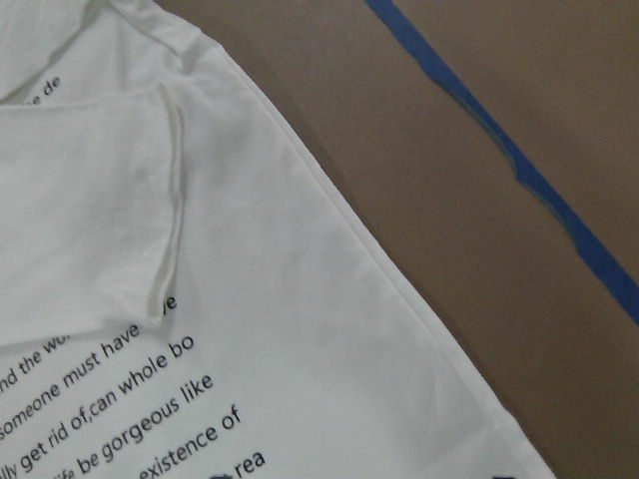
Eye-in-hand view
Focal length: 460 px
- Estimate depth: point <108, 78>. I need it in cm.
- 26.6cm.
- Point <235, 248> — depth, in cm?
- Roughly 23.5cm from the viewpoint.
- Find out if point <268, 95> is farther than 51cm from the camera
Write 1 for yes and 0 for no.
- 0
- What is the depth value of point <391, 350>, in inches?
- Roughly 8.2in.
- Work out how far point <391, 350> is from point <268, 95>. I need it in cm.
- Best guess: 14.2cm.
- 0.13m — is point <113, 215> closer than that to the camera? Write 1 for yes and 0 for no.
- 0
